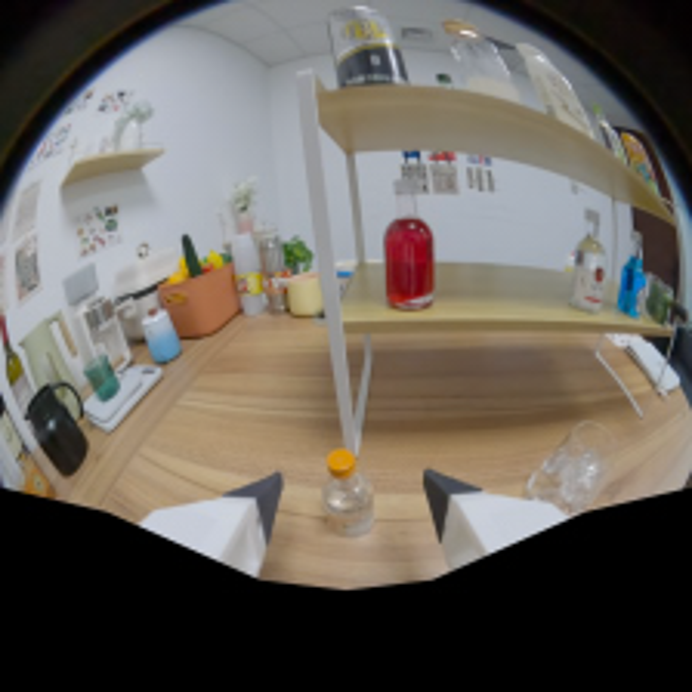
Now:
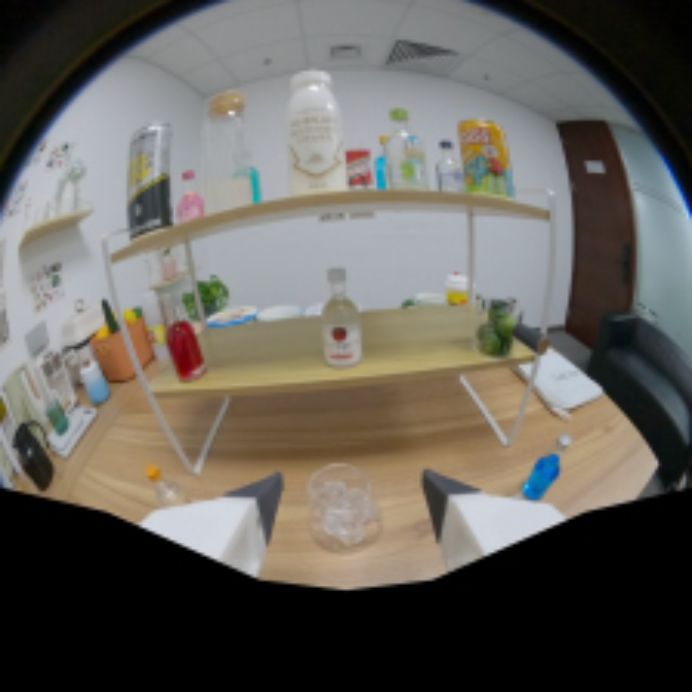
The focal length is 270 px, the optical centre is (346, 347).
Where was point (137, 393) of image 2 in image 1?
[224, 350]
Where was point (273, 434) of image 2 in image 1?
[445, 399]
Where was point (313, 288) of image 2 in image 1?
hidden
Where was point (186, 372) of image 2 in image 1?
[414, 294]
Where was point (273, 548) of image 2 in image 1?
hidden
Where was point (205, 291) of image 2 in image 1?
[288, 252]
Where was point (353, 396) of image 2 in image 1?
[516, 362]
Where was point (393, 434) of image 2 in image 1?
[567, 401]
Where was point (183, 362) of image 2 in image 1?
[414, 279]
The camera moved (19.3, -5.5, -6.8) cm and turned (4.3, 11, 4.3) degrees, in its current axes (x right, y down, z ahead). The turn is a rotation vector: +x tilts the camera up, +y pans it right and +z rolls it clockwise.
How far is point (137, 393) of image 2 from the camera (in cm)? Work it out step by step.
In image 1: (224, 350)
Lens distortion: too large to triangulate
Depth by eye ≈ 54.1 cm
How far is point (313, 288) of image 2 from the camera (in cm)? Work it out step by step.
In image 1: hidden, so can't triangulate
Depth by eye ≈ 206.6 cm
